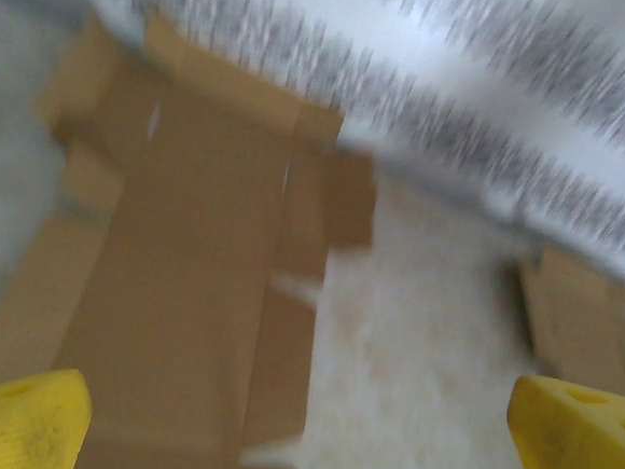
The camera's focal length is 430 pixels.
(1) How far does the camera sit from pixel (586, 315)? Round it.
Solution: 0.63 meters
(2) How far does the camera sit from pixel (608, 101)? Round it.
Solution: 0.50 meters
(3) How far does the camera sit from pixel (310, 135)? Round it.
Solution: 0.51 meters
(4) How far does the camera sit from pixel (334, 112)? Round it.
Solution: 0.52 meters
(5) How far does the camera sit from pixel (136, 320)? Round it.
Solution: 0.31 meters
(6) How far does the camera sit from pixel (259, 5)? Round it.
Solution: 0.43 meters
